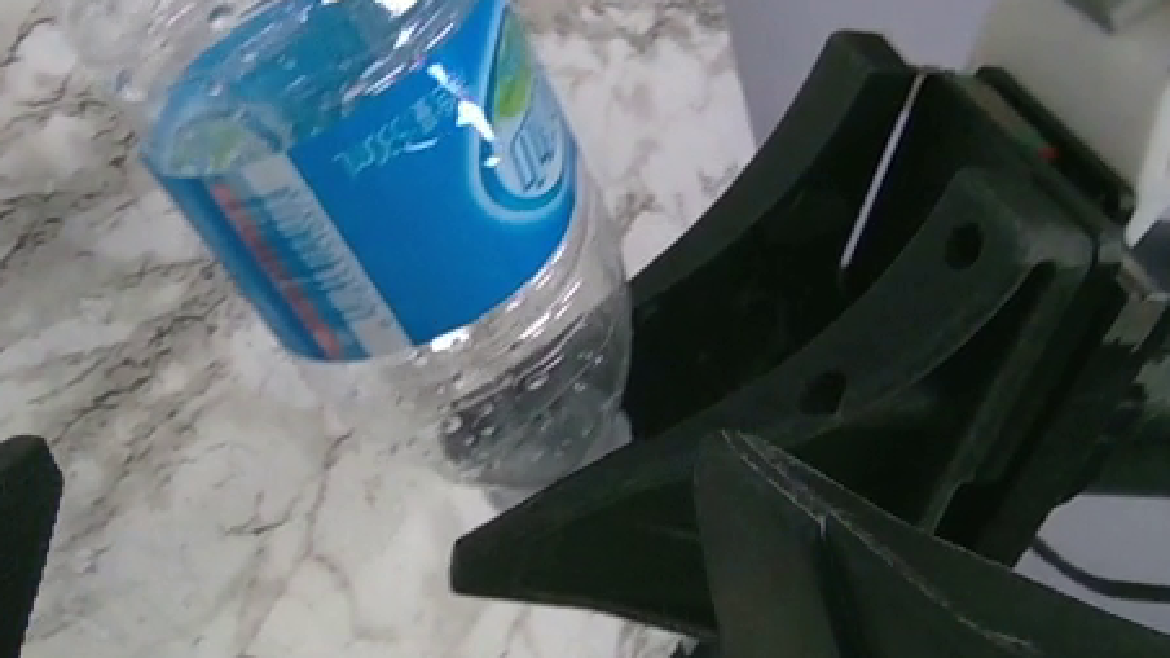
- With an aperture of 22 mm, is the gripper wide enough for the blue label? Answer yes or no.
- No.
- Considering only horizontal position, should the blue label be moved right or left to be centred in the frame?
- Right.
